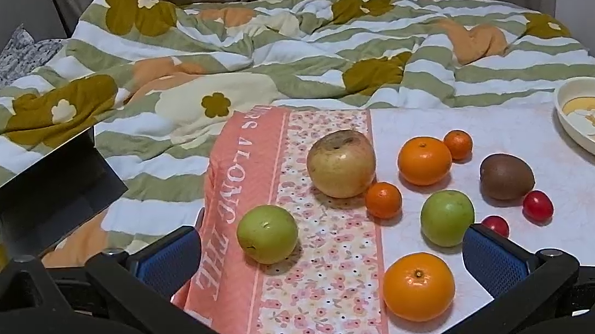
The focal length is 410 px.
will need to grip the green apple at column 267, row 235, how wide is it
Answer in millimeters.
54
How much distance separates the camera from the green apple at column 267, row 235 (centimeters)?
34.7
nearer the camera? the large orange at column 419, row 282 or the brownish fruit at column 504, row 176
large orange
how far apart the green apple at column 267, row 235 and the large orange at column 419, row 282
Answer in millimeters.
136
